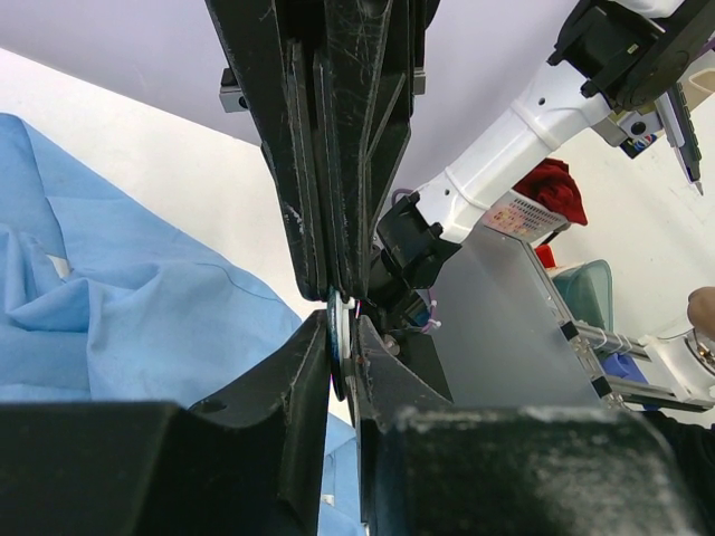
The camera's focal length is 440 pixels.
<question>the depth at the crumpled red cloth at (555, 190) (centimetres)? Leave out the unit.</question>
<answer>91.0</answer>
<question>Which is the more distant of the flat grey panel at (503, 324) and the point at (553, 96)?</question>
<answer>flat grey panel at (503, 324)</answer>
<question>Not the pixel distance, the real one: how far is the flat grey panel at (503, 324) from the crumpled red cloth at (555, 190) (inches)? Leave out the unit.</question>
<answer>14.0</answer>
